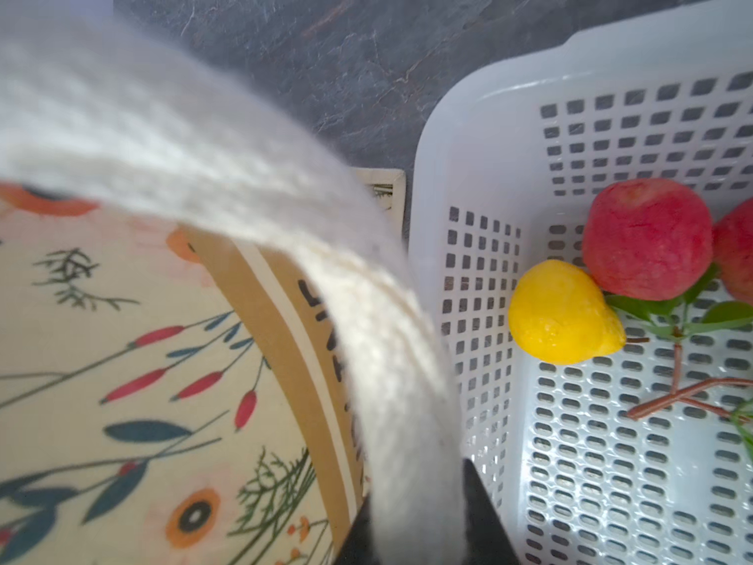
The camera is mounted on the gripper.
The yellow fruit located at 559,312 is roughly 5.0 cm across.
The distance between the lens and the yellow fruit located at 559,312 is 17.1 cm.
